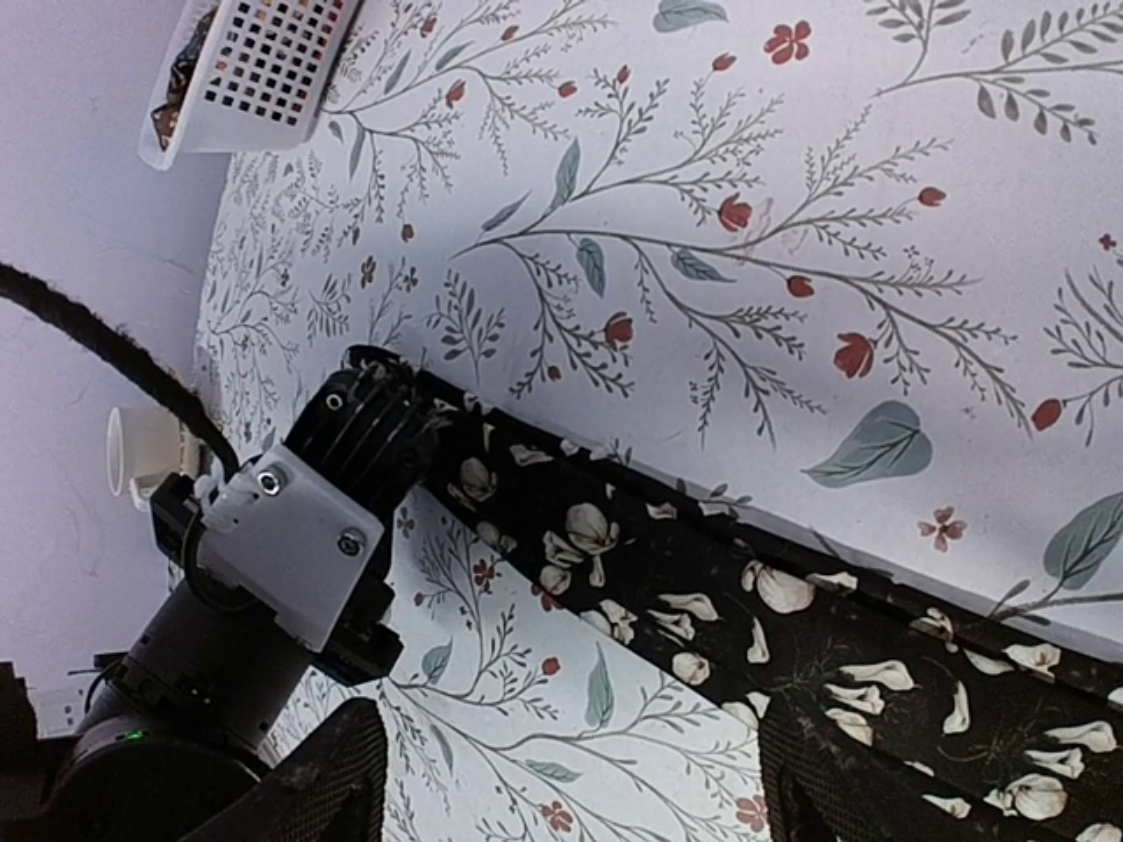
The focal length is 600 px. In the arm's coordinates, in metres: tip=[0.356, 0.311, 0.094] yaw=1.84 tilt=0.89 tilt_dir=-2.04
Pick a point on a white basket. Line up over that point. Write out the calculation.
White basket: pixel (267, 60)
Where the gripper would land: (758, 629)
Gap right in the image ≈ -0.273 m
Gap up in the image ≈ 0.317 m
Image right, in the arm's axes = (cos(yaw), sin(yaw)) = (cos(1.84), sin(1.84)) = (-0.266, 0.964)
Image up, in the arm's axes = (-sin(yaw), cos(yaw)) = (-0.964, -0.266)
Move = gap right × image right + gap up × image up = -0.273 × (-0.266, 0.964) + 0.317 × (-0.964, -0.266) = (-0.233, -0.347) m
Goal = tip + move = (0.356, 0.311) + (-0.233, -0.347) = (0.123, -0.036) m
Length of the move = √((-0.233)² + (-0.347)²) = 0.418 m
Lined up before the move (within 0.02 m)? 0.418 ≥ 0.02, so no
